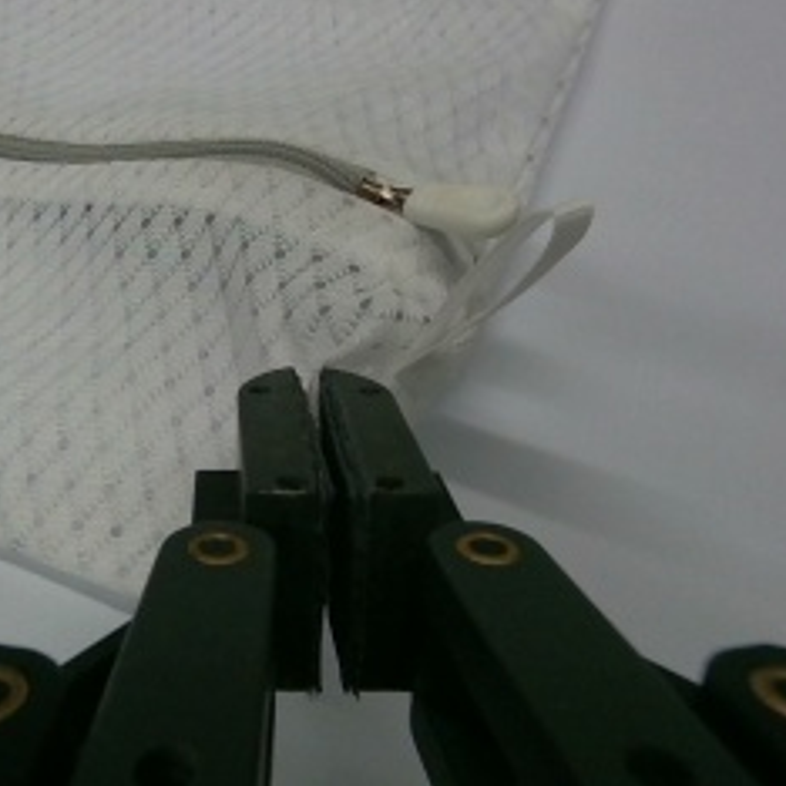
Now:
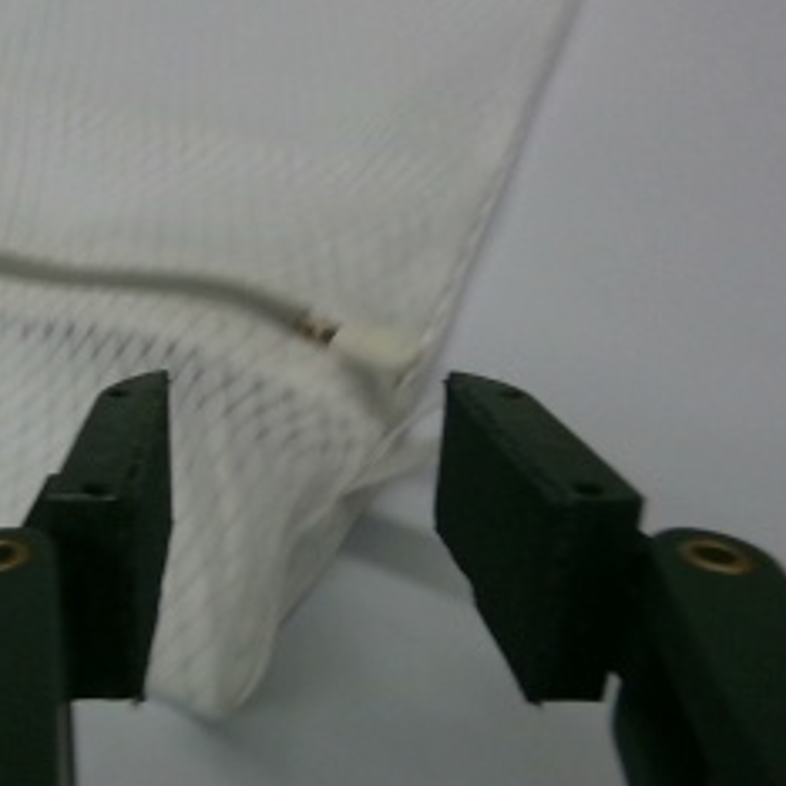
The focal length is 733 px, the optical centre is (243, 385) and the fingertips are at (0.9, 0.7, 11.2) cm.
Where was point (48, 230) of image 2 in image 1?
[61, 103]
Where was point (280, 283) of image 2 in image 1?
[333, 150]
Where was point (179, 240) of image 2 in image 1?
[214, 103]
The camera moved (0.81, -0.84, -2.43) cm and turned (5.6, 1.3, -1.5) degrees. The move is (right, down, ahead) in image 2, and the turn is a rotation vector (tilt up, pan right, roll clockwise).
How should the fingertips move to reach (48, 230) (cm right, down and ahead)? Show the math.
Same point in image 1: (61, 103)
Lens distortion: small
Without the rotation = (61, 103) rotated by (-5.6, -1.3, 1.5) degrees = (56, 176)
Shift in y = 176 - 230 = -54 px
Pixels from centre = 176 - 385 = -209 px
Depth = (focal length × move down - pixels from centre × move ahead) / shift = (733 × (-0.84) - (-209) × (-2.43)) / (-54) = (-615.72 - 507.87) / (-54) = -1123.59 / (-54) = 20.8 cm
Right of the camera = (x - centre x) × depth / focal length = (48 - 243) × 20.8 / 733 = -5.5 cm
Down from the camera = (y - centre y) × depth / focal length = (230 - 385) × 20.8 / 733 = -4.4 cm
Offset = (right, down, depth) - fingertips = (-5.5, -4.4, 20.8) - (0.9, 0.7, 11.2) = (-6.4, -5.1, 9.6) cm
Would closing now pinch that exact spot? no
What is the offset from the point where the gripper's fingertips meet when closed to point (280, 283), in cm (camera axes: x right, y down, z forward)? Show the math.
Same point in image 1: (333, 150)
Lens distortion: small
Without the rotation = (333, 150) rotated by (-5.6, -1.3, 1.5) degrees = (319, 229)
Shift in y = 229 - 283 = -54 px
Pixels from centre = 229 - 385 = -156 px
Depth = (focal length × move down - pixels from centre × move ahead) / shift = (733 × (-0.84) - (-156) × (-2.43)) / (-54) = (-615.72 - 379.08) / (-54) = -994.8 / (-54) = 18.4 cm
Right of the camera = (x - centre x) × depth / focal length = (280 - 243) × 18.4 / 733 = 0.9 cm
Down from the camera = (y - centre y) × depth / focal length = (283 - 385) × 18.4 / 733 = -2.6 cm
Offset = (right, down, depth) - fingertips = (0.9, -2.6, 18.4) - (0.9, 0.7, 11.2) = (0.0, -3.3, 7.2) cm
Would closing now pinch that exact spot? no
